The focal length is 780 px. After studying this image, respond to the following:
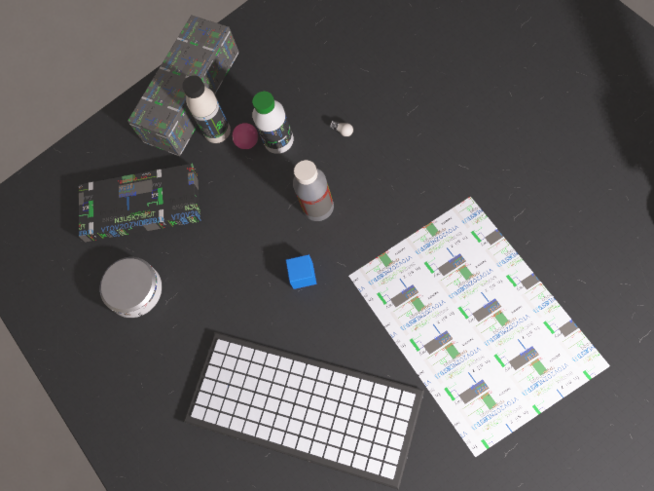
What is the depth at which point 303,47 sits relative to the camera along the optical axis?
125.8cm

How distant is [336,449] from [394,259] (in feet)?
0.908

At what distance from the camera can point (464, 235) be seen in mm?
1105

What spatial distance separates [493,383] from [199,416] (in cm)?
39.4

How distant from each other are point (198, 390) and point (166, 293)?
158 millimetres

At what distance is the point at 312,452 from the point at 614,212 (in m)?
0.527

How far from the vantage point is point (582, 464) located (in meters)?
0.976

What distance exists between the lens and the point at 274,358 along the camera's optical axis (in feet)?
3.476

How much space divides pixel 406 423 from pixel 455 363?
0.348 ft

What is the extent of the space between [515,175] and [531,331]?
23.1cm

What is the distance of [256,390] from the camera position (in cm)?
105.0

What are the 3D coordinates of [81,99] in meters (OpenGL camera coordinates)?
(-0.720, 0.427, -2.252)

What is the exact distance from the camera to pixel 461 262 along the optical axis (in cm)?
109.1

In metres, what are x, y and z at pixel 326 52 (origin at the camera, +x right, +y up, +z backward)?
(-0.001, 0.310, -1.248)

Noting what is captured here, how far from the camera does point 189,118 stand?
1199 mm

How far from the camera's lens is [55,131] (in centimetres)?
222.5

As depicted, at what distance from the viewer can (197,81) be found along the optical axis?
1.099m

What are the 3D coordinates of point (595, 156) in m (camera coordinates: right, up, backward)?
(0.382, 0.127, -1.121)
